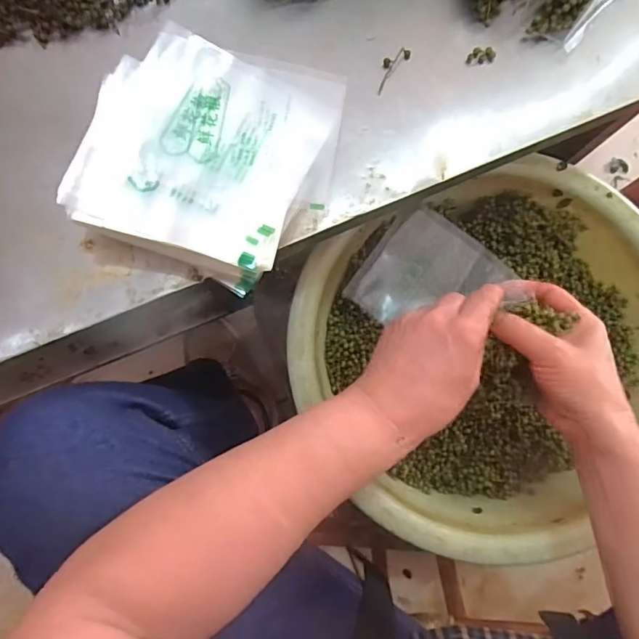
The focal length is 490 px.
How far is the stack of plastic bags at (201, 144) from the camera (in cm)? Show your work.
Endpoints: (96, 102), (327, 197)
Actual size ~ 18.4 cm
Size in the image = sqrt((327 - 96)**2 + (197 - 102)**2) = 250 px
Distance from the camera = focal length * actual size / size in the image = 490 * 18.4 / 250 = 36.1 cm
